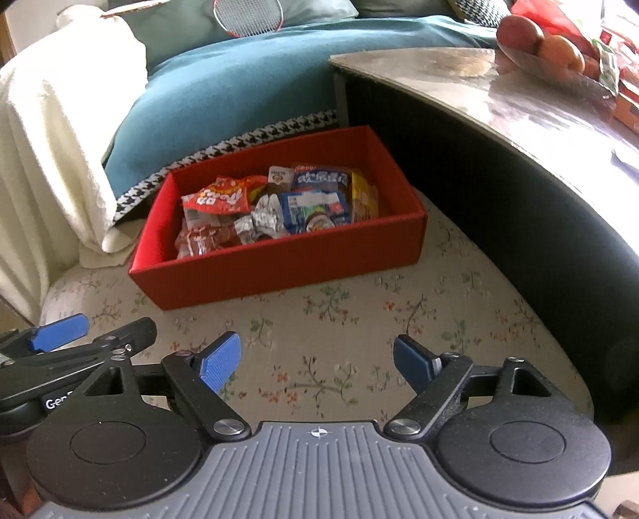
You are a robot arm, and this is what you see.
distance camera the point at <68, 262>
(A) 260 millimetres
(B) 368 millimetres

(B)

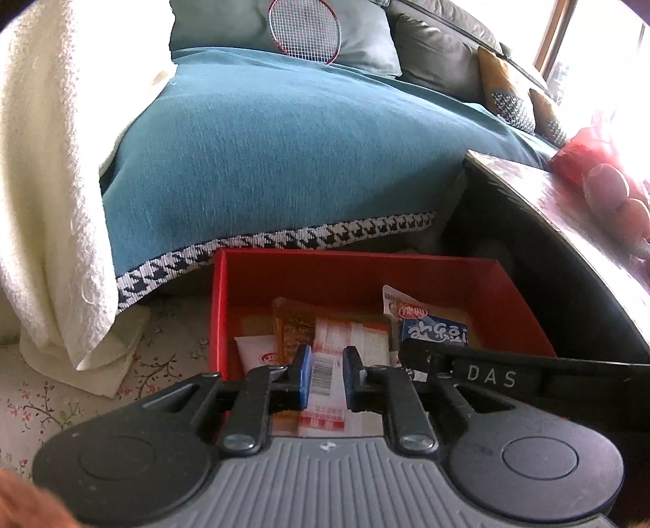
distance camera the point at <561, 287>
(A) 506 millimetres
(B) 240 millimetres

(B)

